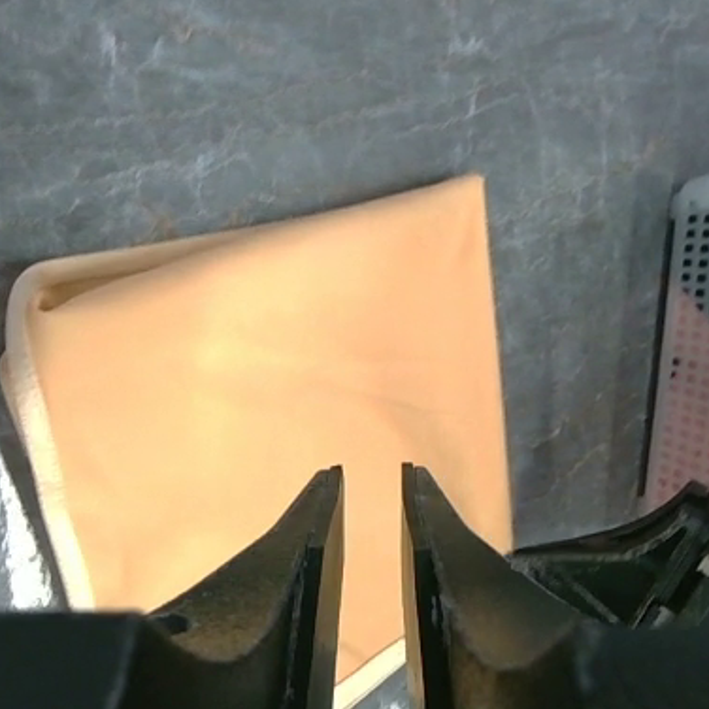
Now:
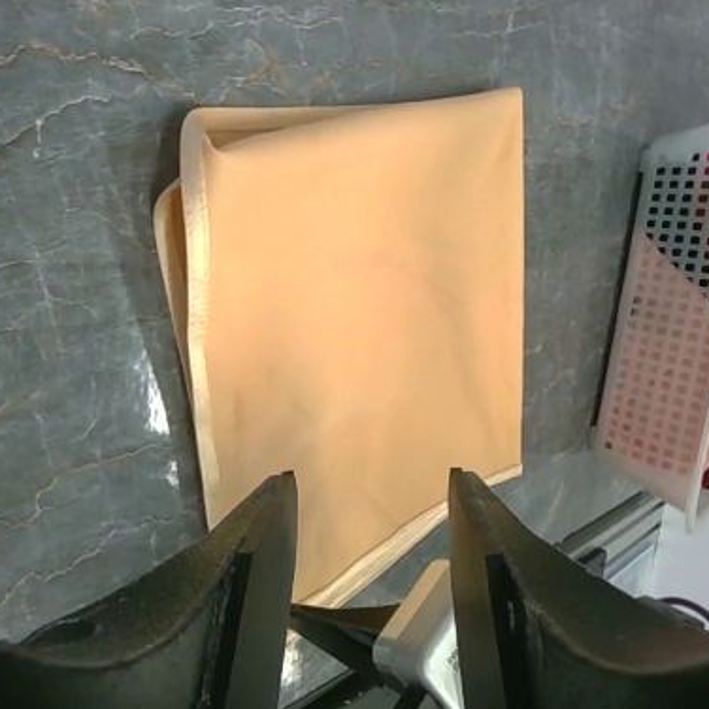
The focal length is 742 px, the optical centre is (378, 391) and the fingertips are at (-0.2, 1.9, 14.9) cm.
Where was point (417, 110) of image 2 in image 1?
[336, 219]
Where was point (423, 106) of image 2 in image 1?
[344, 214]
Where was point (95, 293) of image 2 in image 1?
out of view
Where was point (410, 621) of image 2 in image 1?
out of view
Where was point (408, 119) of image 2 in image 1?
[323, 231]
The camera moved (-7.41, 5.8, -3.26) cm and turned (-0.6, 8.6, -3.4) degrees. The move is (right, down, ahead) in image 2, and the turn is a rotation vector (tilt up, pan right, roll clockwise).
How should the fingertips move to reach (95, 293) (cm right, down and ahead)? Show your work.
Match in image 1: out of view, so can't triangulate
Depth by eye ≈ 25.4 cm
Right of the camera = (x - centre x) * depth / focal length = (95 - 378) * 25.4 / 742 = -9.7 cm
Down from the camera = (y - centre y) * depth / focal length = (293 - 391) * 25.4 / 742 = -3.4 cm
Offset = (right, down, depth) - fingertips = (-9.7, -3.4, 25.4) - (-0.2, 1.9, 14.9) = (-9.5, -5.3, 10.5) cm
Would closing now pinch that exact spot? no
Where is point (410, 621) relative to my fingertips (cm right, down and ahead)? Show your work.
Match in image 1: out of view, so can't triangulate
Depth by eye ≈ 21.5 cm
Right of the camera = (x - centre x) * depth / focal length = (410 - 378) * 21.5 / 742 = 0.9 cm
Down from the camera = (y - centre y) * depth / focal length = (621 - 391) * 21.5 / 742 = 6.7 cm
Offset = (right, down, depth) - fingertips = (0.9, 6.7, 21.5) - (-0.2, 1.9, 14.9) = (1.1, 4.8, 6.6) cm
Would closing now pinch that exact spot? no
